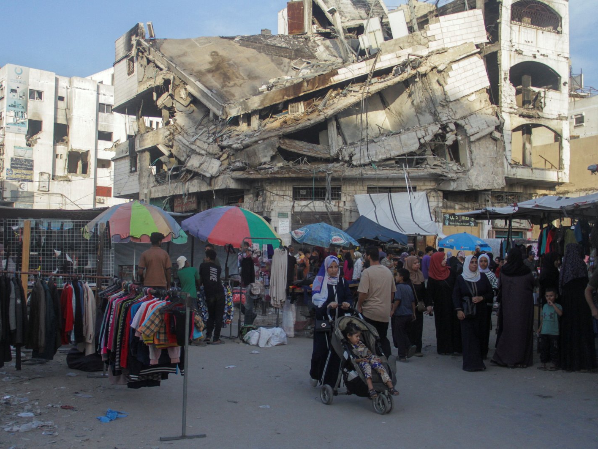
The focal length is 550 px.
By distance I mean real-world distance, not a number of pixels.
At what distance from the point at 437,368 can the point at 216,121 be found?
72.9 feet

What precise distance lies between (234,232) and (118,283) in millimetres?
4653

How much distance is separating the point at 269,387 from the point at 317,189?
1912cm

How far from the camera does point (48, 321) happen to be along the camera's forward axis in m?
6.97

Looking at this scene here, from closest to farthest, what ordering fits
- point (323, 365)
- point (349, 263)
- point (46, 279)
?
point (323, 365) < point (46, 279) < point (349, 263)

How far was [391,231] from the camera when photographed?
20159 mm

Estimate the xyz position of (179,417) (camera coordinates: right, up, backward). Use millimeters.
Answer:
(-1220, -1976, -5626)

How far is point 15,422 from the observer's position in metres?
5.38

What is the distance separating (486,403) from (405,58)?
71.7ft

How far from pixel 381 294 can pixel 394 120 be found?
21.8m

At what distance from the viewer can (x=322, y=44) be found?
34384 mm

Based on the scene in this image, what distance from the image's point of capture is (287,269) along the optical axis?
11.1m

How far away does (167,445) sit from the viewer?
4783 millimetres

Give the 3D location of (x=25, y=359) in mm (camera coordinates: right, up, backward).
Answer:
(-4098, -2019, -8220)

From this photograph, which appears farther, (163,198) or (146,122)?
(146,122)

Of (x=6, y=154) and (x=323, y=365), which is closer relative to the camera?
(x=323, y=365)

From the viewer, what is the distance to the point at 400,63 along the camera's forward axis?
2568 cm

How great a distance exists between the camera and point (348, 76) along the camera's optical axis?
25.4m

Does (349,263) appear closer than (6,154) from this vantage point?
Yes

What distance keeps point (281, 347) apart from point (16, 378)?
4414 millimetres

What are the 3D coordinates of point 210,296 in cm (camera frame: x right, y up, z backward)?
(-167, -135, -1037)

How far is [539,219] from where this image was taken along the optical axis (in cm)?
1217

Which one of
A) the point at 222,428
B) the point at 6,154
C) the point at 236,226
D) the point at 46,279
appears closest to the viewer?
the point at 222,428
